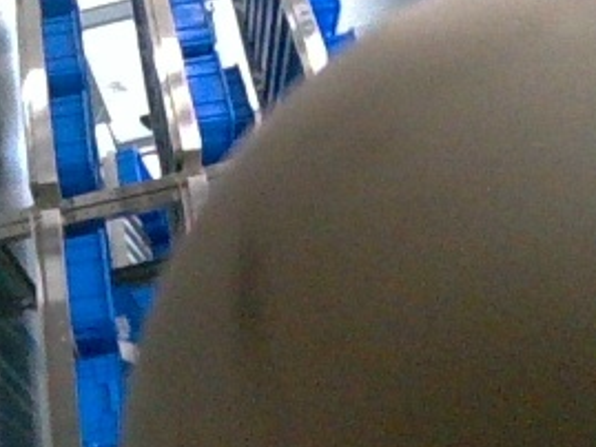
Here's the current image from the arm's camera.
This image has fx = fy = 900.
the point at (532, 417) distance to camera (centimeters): 6.8
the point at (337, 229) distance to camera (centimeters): 7.9
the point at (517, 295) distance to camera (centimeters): 7.0
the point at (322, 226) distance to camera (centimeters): 8.1
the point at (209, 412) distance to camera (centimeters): 8.6
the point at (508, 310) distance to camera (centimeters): 7.0
